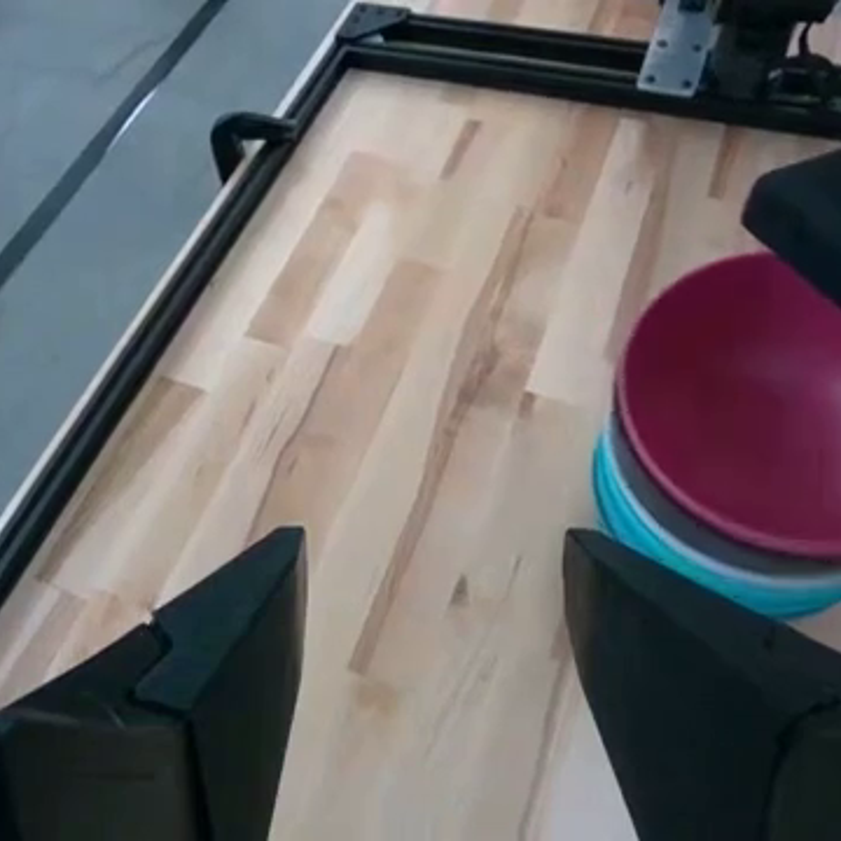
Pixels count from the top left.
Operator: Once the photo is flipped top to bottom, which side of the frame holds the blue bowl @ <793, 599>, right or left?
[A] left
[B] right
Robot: [B]
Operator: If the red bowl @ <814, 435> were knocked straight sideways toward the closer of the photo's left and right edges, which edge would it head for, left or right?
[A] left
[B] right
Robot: [B]
